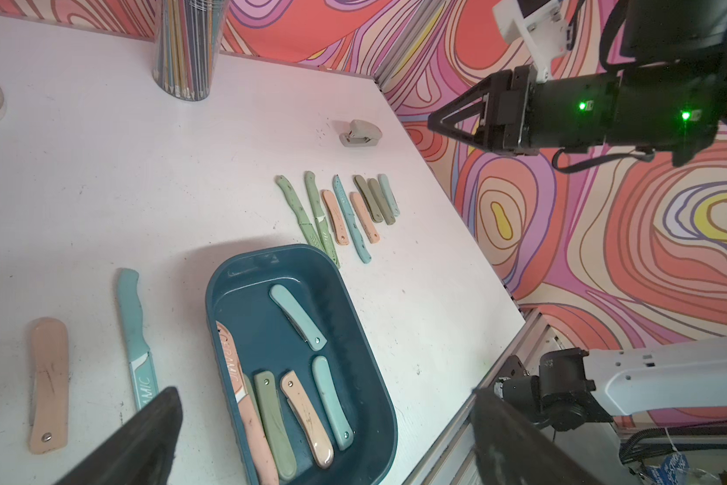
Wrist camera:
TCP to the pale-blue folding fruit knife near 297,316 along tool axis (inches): 8.7
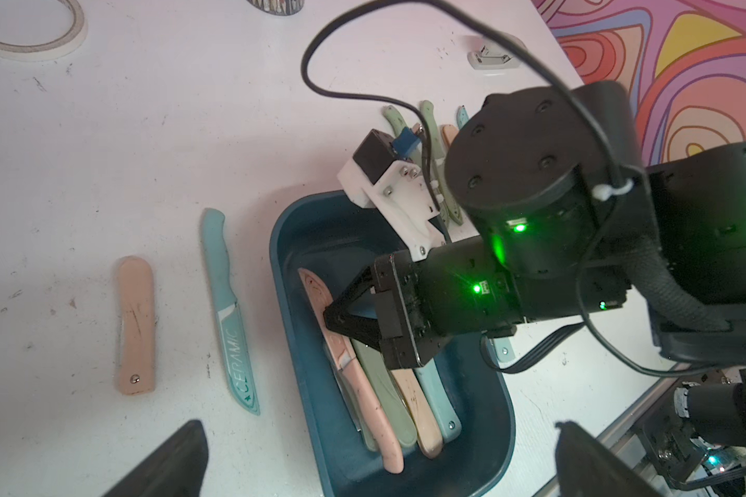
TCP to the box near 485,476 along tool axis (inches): 3.9
